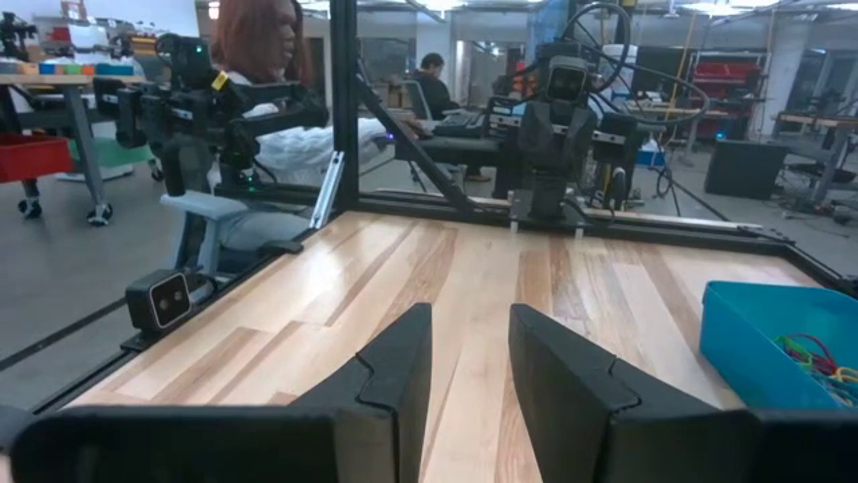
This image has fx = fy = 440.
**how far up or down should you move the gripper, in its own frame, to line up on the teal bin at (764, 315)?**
157mm down

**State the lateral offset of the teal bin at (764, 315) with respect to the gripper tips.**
317mm to the right

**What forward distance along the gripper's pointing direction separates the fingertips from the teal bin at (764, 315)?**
roughly 275mm

